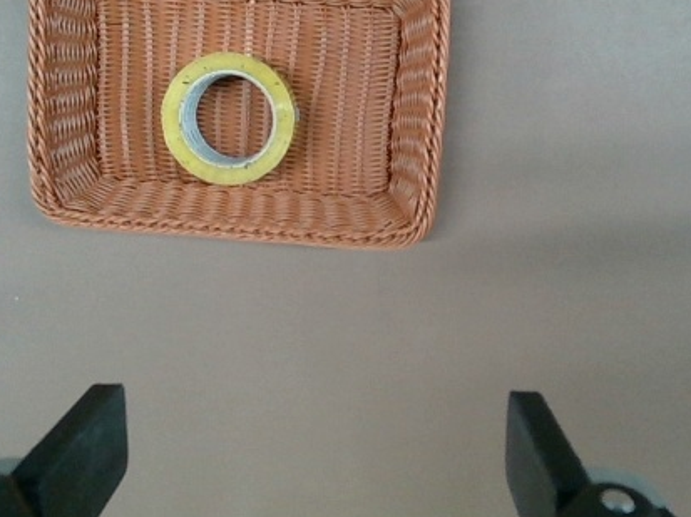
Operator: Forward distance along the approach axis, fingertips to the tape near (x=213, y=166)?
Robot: 410 millimetres
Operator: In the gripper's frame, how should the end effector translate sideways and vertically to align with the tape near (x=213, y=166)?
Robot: 117 millimetres to the left; 40 millimetres up
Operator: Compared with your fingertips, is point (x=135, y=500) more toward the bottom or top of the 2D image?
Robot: bottom
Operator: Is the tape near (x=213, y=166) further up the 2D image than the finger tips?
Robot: yes
